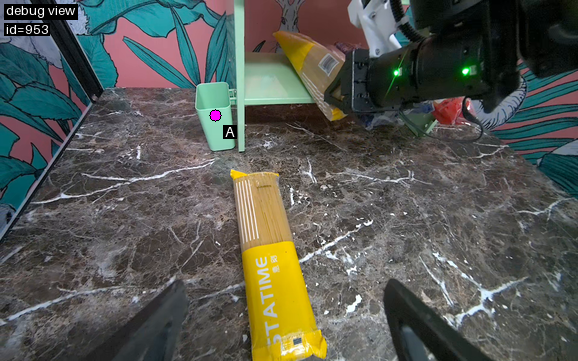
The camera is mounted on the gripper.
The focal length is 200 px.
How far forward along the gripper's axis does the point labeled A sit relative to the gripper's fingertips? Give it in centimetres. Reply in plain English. Around 31.4 cm to go.
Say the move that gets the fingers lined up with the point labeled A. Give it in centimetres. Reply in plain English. 11.7 cm left and 1.2 cm up, roughly.
